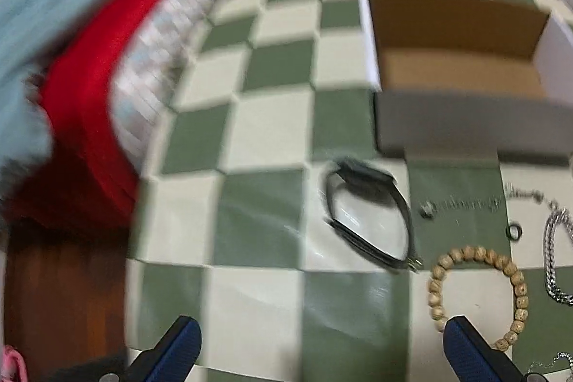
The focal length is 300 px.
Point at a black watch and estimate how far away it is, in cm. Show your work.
Location: (362, 179)
Edges: (355, 159), (380, 264)
Apparent size = √((380 - 355)² + (264 - 159)²) = 108 px
Real size ≈ 7.1 cm
Distance = focal length × real size / apparent size = 300 × 7.1 / 108 = 19.7 cm
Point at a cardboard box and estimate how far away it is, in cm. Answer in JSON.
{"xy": [469, 77], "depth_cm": 22.0}
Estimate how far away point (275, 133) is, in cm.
24.1
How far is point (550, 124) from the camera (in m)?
0.152
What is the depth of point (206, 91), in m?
0.273
